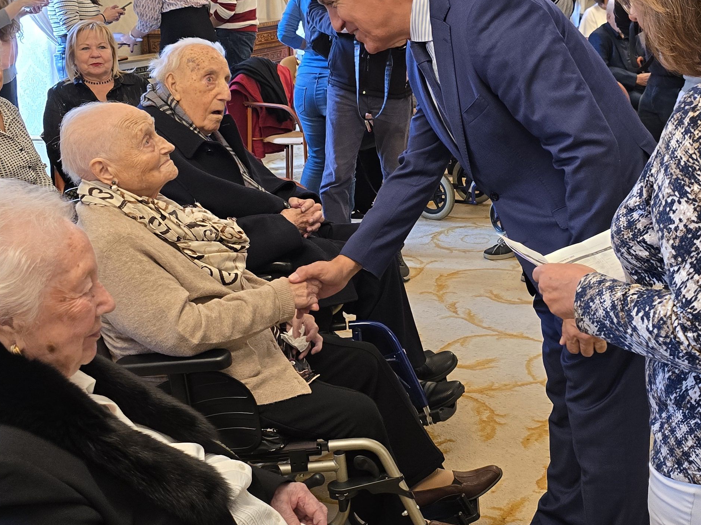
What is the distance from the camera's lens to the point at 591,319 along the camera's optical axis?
47.3 inches

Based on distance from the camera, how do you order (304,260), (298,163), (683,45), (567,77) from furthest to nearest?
1. (298,163)
2. (304,260)
3. (567,77)
4. (683,45)

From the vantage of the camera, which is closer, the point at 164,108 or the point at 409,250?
the point at 164,108

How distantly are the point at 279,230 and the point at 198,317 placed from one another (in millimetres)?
819

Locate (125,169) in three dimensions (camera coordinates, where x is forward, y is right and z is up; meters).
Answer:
(2.14, -0.48, 0.20)

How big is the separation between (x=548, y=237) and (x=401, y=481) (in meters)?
0.56

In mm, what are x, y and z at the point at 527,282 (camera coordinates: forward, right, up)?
(1997, 372, -43)

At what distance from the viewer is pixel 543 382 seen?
321 centimetres

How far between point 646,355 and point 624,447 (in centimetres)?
68

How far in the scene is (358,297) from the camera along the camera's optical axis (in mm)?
2845

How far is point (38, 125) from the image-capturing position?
237 inches

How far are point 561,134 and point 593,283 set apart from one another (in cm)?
51

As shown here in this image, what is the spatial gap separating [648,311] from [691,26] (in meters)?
0.34

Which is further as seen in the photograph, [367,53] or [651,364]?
[367,53]

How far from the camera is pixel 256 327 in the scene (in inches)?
80.0

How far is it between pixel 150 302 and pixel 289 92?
349 centimetres

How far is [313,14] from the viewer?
13.6 ft

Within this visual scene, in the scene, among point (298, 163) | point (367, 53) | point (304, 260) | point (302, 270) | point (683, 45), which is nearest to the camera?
point (683, 45)

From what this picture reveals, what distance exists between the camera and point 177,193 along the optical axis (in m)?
2.72

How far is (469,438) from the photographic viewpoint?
2.87 m

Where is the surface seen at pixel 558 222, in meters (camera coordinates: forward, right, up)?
(1.77, 0.39, 0.08)

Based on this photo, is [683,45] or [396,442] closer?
[683,45]

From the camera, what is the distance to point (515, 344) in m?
3.56
